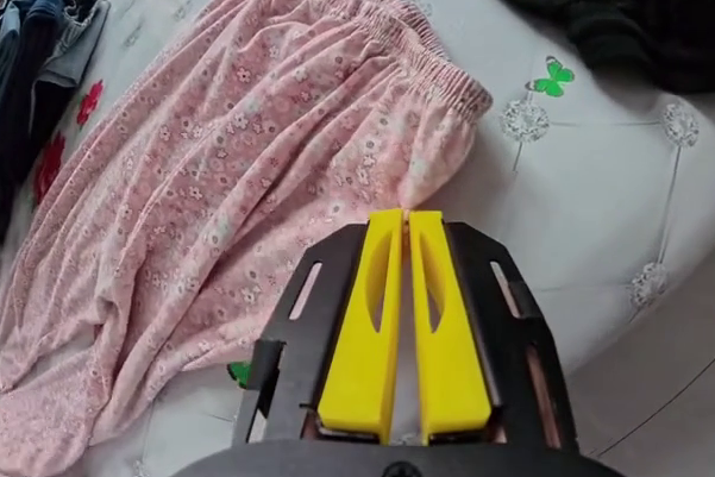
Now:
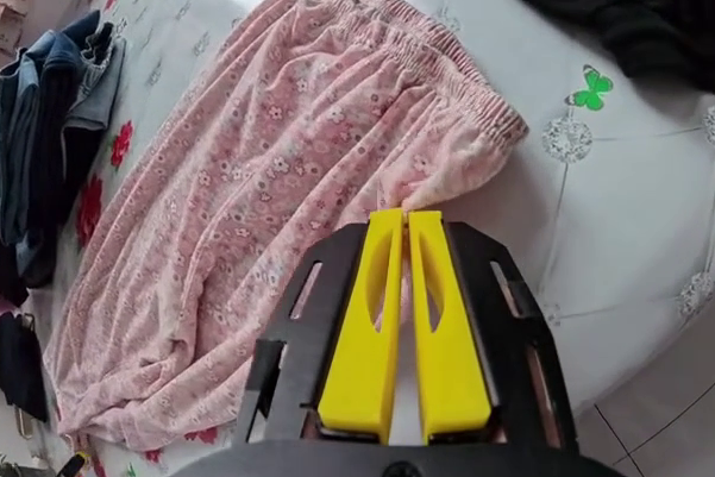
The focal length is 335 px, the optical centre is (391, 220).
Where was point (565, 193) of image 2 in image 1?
[519, 170]
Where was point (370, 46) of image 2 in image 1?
[343, 18]
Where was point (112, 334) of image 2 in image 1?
[53, 294]
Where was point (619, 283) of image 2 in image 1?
[569, 263]
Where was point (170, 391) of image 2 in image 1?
[105, 360]
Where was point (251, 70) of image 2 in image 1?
[226, 33]
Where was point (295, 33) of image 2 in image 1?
[274, 3]
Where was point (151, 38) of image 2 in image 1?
[135, 3]
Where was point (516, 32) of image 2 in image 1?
[486, 21]
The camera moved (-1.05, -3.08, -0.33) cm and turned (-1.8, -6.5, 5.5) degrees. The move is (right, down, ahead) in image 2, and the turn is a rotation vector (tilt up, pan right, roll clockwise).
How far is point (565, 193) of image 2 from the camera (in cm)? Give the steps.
Match in image 1: (519, 170)
Lens distortion: too large to triangulate
Estimated depth: about 20.3 cm
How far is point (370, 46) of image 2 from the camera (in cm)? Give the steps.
Match in image 1: (343, 18)
Lens distortion: too large to triangulate
Estimated depth: about 24.9 cm
